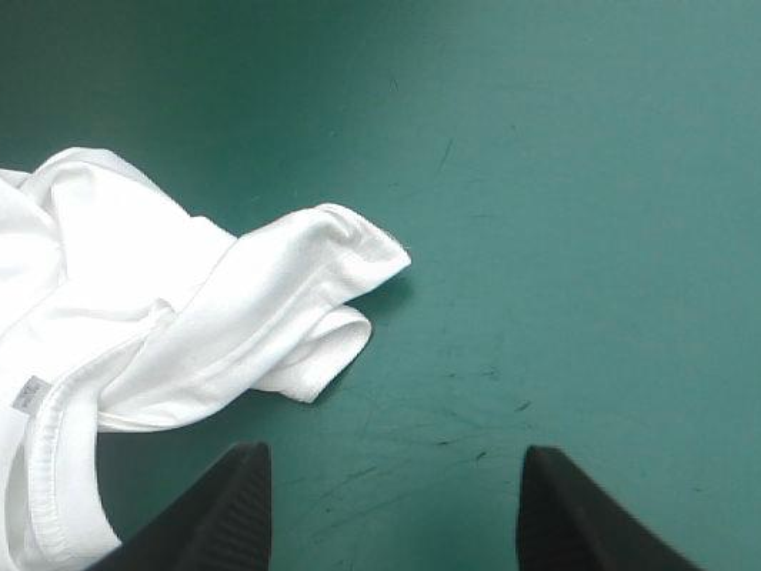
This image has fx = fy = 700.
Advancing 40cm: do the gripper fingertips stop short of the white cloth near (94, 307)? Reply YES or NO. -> NO
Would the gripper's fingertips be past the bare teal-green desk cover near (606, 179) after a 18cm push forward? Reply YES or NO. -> NO
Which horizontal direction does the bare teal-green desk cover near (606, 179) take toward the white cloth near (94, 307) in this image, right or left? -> left
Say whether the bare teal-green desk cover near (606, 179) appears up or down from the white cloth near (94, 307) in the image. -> up
